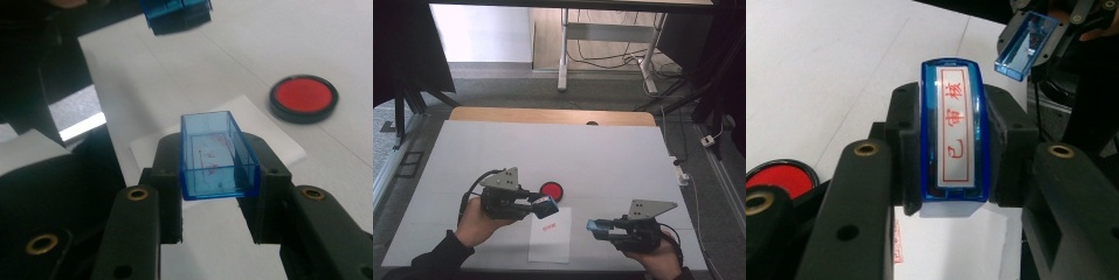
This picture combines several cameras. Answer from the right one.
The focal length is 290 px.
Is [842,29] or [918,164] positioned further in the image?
[842,29]

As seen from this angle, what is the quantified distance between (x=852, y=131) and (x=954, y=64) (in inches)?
8.32

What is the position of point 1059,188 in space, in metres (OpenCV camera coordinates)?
(0.029, 0.011, 0.066)

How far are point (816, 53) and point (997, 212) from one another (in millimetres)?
295

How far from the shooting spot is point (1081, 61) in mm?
330

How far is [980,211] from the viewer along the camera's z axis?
0.868 ft

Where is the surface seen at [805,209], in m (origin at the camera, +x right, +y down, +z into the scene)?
(-0.033, 0.018, 0.073)

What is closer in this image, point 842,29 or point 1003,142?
point 1003,142

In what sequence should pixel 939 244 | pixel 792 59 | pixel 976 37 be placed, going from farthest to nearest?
pixel 976 37 → pixel 792 59 → pixel 939 244

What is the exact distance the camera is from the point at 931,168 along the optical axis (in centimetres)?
9.5

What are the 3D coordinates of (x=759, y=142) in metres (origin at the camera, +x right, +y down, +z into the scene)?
(-0.166, 0.003, 0.269)

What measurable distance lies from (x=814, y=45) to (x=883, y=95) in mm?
128

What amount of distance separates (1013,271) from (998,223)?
0.040 meters

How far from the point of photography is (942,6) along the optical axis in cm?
54.7

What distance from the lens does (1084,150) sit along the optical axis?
452 millimetres

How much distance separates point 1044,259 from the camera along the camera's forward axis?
0.073m

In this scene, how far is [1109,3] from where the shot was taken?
0.629 feet

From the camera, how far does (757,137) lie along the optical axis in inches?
10.72

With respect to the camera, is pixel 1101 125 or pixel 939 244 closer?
pixel 939 244

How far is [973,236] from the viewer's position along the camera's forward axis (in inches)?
9.79

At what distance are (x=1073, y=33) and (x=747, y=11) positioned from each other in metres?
0.431

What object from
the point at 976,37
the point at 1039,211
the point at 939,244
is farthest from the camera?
the point at 976,37

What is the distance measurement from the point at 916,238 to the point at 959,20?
37.2 centimetres
